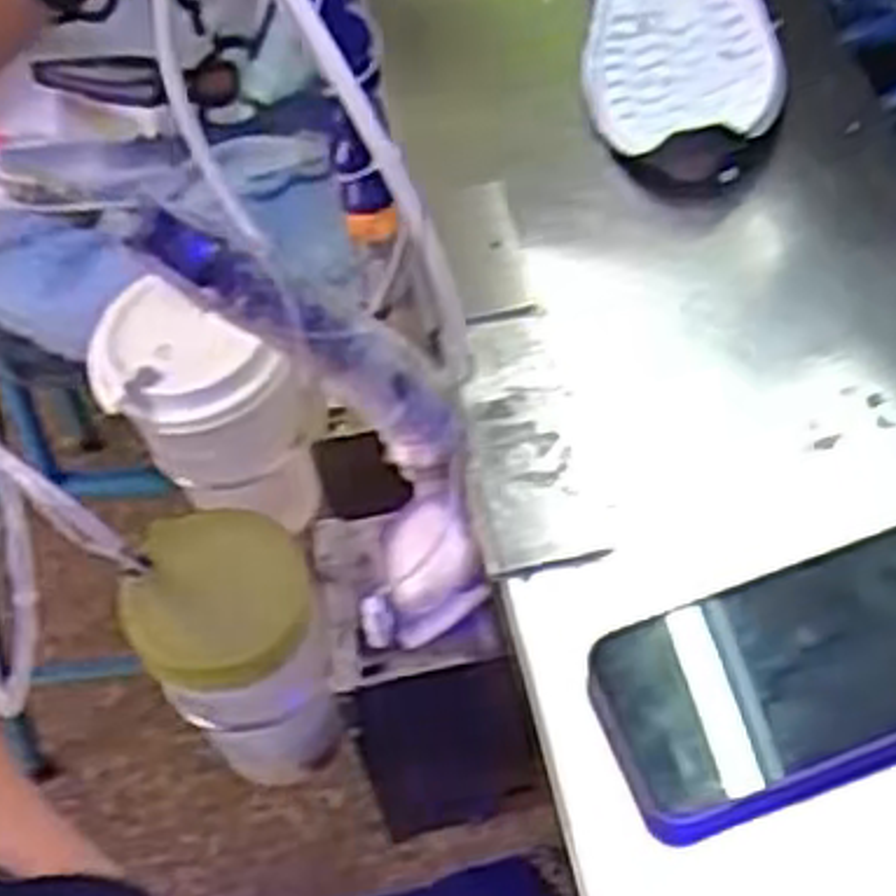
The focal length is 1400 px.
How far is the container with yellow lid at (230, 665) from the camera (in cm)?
61.8
